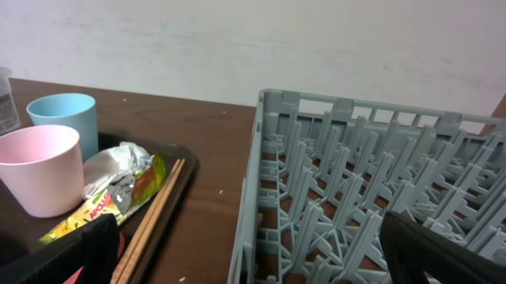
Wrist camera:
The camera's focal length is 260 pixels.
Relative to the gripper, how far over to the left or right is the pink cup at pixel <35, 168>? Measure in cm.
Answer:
19.9 centimeters to the left, roughly.
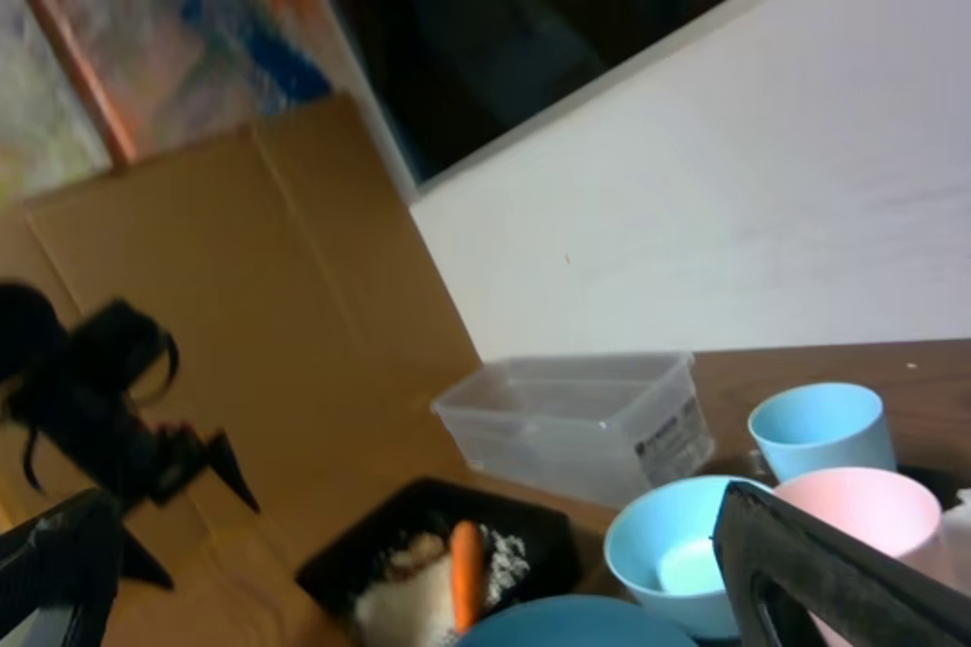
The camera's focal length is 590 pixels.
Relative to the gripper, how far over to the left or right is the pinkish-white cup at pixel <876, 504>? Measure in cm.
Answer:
24.0 centimeters to the right, roughly.
